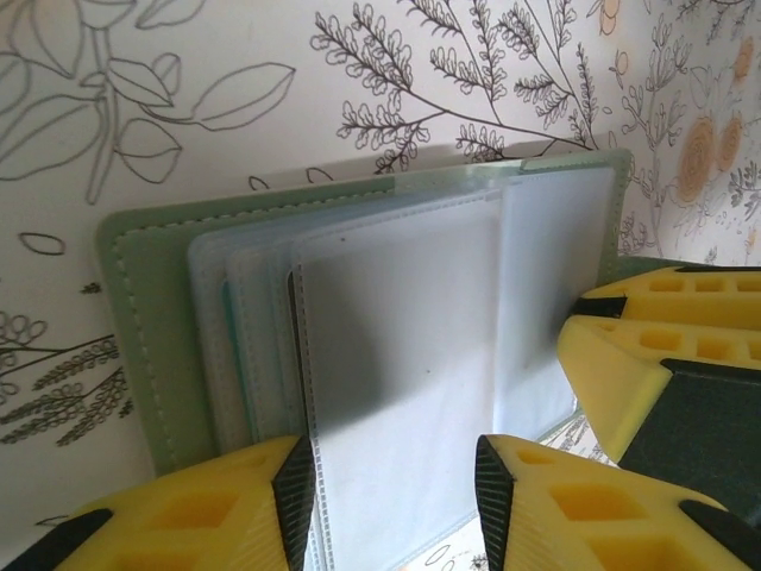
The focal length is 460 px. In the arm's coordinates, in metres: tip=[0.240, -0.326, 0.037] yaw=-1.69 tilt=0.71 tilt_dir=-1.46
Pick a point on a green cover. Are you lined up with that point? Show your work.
Green cover: at (144, 243)
Going straight down, the gripper lands at: (352, 425)
Gap right in the picture: about -0.035 m
Gap up in the picture: about 0.046 m
Picture right, in the arm's axes = (cos(yaw), sin(yaw)) = (cos(-1.69), sin(-1.69)) = (-0.119, -0.993)
Picture up, in the arm's axes = (-sin(yaw), cos(yaw)) = (0.993, -0.119)
Move = gap right * picture right + gap up * picture up = -0.035 * (-0.119, -0.993) + 0.046 * (0.993, -0.119) = (0.050, 0.029) m
Target = tip + move = (0.240, -0.326) + (0.050, 0.029) = (0.290, -0.297) m
Length of the move = sqrt(0.050^2 + 0.029^2) = 0.058 m
Lined up (within 0.02 m)? 0.058 >= 0.02, so no
